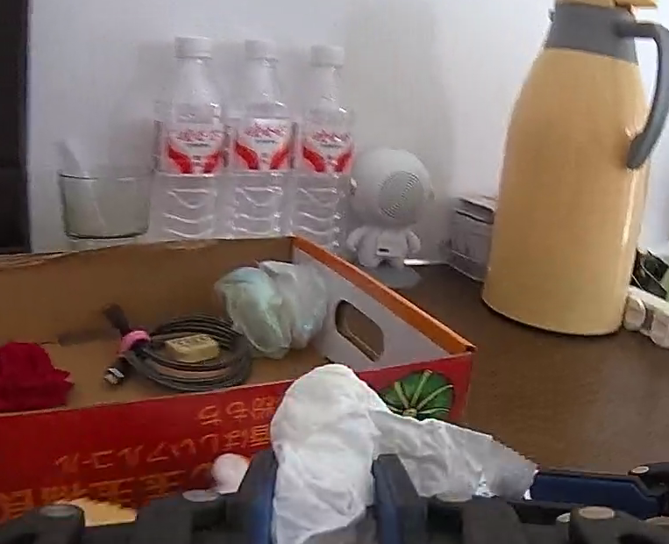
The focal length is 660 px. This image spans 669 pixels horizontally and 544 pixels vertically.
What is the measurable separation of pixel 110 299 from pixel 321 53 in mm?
300

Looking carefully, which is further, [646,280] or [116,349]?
[646,280]

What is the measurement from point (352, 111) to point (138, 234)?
0.821 feet

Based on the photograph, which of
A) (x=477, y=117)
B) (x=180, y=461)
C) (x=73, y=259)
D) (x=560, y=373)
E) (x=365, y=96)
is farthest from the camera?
(x=477, y=117)

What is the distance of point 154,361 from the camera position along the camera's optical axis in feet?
1.313

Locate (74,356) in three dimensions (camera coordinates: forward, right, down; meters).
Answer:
(0.422, -0.178, 0.057)

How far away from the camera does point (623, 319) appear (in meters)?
0.584

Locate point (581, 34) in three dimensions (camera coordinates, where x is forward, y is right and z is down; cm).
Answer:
(51.1, 21.2, -20.6)

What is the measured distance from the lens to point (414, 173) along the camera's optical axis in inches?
24.48

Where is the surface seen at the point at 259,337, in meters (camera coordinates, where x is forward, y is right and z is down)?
(0.438, -0.051, 0.044)

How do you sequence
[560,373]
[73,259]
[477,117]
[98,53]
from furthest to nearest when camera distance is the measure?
[477,117] > [98,53] > [560,373] > [73,259]

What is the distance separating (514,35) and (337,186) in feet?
0.950

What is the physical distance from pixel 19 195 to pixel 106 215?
0.281 ft

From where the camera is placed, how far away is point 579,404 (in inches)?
16.86

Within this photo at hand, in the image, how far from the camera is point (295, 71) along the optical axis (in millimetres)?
591

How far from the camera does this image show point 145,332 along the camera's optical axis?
1.358 feet

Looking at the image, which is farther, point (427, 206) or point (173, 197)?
point (427, 206)

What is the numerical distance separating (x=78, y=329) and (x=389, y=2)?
0.436 meters

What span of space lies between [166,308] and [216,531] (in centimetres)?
38.9

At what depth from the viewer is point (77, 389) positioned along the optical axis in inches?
14.93

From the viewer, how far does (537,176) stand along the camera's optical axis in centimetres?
54.1

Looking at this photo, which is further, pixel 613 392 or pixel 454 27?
pixel 454 27

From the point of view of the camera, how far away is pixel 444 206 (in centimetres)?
72.5
